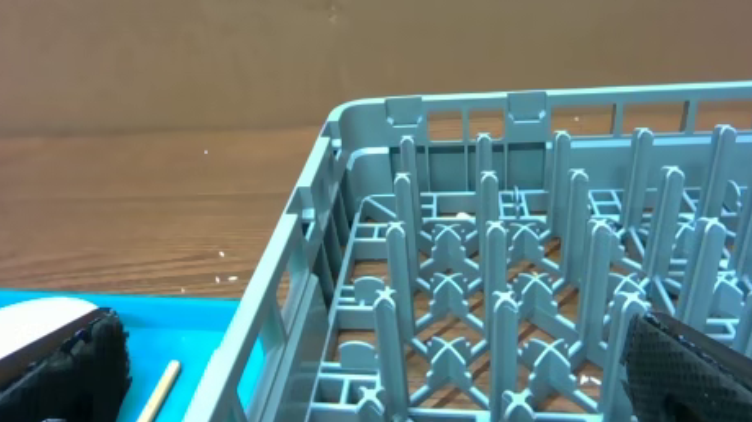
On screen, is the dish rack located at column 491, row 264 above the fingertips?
yes

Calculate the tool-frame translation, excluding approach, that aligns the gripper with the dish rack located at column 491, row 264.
right by 6.0 cm; down by 10.3 cm

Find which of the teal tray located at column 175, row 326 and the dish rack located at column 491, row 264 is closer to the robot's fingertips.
the dish rack

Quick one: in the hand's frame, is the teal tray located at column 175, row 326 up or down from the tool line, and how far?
down by 18.8 cm

